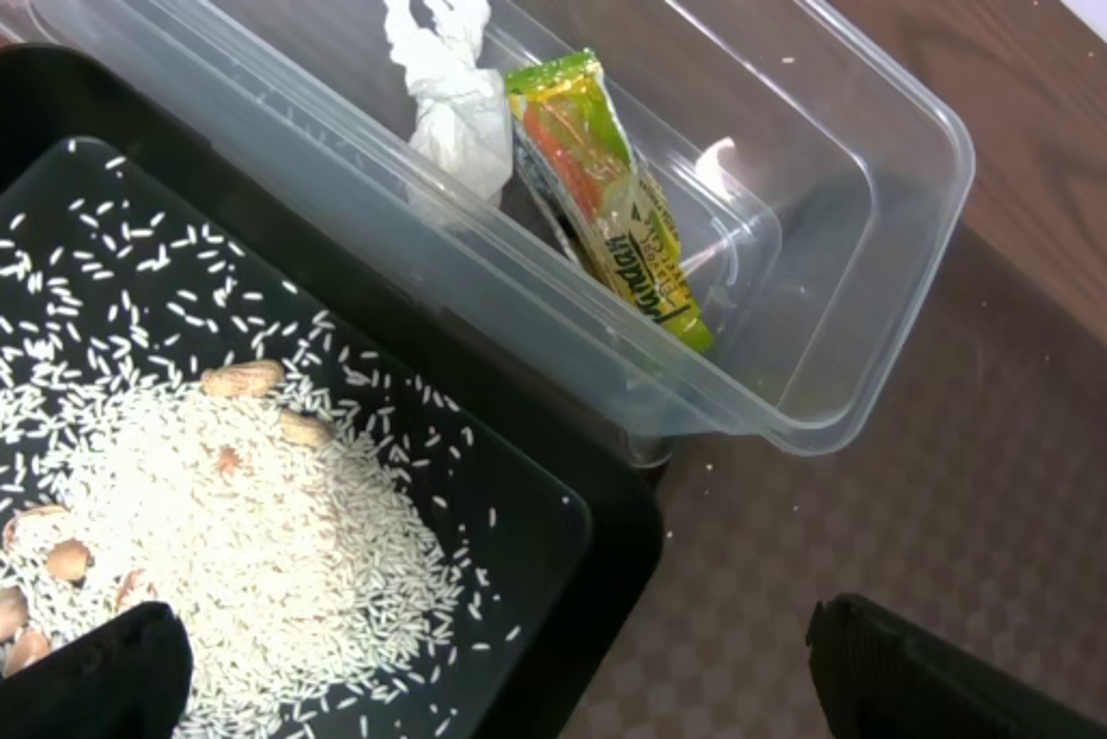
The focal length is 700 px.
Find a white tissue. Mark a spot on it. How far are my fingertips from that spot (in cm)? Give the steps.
Where the fingertips would meet: pixel (485, 637), depth ≈ 9.5 cm
White tissue: pixel (461, 138), depth ≈ 25.2 cm
Forward = object depth - fingertip depth = 25.2 - 9.5 = 15.7 cm
Right of the fingertips ≈ -1.0 cm
Down from the fingertips ≈ -12.4 cm
Distance = √(forward² + right² + down²) = √(15.7² + (-1.0)² + (-12.4)²) = 20.0 cm
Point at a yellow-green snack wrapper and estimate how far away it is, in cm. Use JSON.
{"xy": [586, 175], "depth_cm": 27.6}
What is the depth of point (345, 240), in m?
0.238
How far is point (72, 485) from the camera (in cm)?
23.1
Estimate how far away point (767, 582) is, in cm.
29.5
